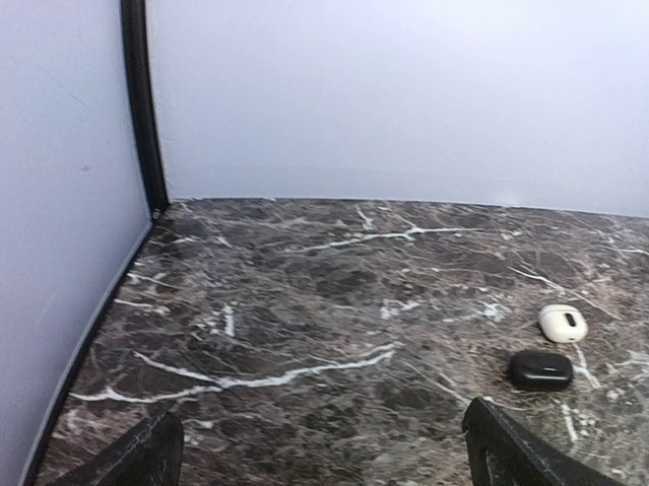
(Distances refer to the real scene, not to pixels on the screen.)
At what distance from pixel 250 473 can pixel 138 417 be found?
0.322 ft

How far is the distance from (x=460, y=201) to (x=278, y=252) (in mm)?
343

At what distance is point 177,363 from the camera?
265 mm

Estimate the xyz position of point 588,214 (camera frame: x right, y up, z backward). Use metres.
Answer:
(0.517, 0.056, -0.546)

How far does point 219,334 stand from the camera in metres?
0.297

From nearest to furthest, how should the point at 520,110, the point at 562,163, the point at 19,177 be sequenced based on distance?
the point at 19,177 → the point at 520,110 → the point at 562,163

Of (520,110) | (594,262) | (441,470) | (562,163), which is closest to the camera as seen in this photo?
(441,470)

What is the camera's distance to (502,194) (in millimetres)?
567

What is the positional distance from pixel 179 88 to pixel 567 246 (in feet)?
2.062

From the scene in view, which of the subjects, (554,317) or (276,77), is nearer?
(554,317)

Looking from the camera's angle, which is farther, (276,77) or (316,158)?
(316,158)

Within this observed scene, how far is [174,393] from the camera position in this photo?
241mm

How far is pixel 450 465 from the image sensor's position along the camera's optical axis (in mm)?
201

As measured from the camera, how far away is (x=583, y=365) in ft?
0.871

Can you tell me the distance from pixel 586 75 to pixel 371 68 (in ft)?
1.298

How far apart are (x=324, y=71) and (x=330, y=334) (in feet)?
1.157

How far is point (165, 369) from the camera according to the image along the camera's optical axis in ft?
0.848

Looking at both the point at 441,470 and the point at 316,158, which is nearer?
the point at 441,470

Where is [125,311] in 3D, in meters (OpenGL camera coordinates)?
(-0.201, -0.070, -0.308)

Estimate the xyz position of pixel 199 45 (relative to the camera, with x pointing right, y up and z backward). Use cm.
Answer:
(-17.4, 27.9, -41.5)

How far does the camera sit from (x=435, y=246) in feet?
1.414

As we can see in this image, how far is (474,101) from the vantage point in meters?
0.477

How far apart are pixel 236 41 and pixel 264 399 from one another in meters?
0.442
